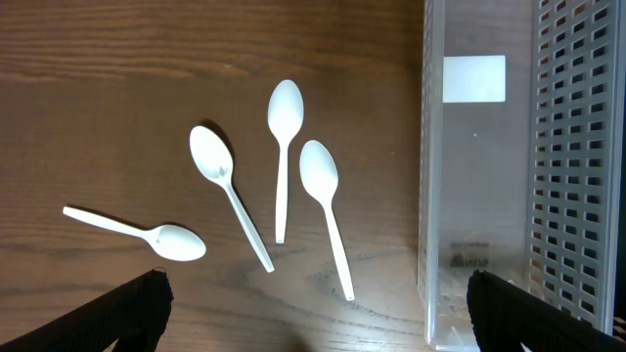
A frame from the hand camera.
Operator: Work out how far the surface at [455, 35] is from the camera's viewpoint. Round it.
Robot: 31 centimetres
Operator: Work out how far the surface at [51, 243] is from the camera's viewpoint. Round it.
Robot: 36 centimetres
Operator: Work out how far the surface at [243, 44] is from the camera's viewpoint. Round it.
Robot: 33 centimetres
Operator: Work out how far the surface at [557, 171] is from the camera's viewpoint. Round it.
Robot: 27 centimetres
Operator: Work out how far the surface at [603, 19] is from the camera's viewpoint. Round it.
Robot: 23 centimetres
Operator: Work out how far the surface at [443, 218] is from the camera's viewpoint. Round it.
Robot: 32 centimetres
